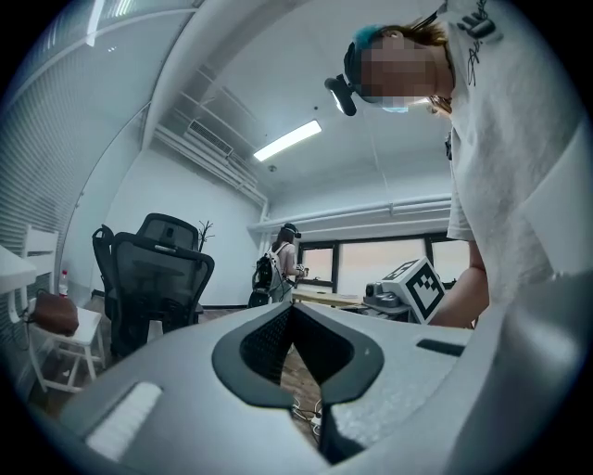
The image puts pixel (328, 204) at a depth of 2.55 m.
Between pixel (269, 226) and pixel (331, 286), the one that comes first in depth is pixel (331, 286).
The distance from the camera to pixel (273, 224) is 2.88 m.
The camera is separated from pixel (363, 163) by 2.31 m.
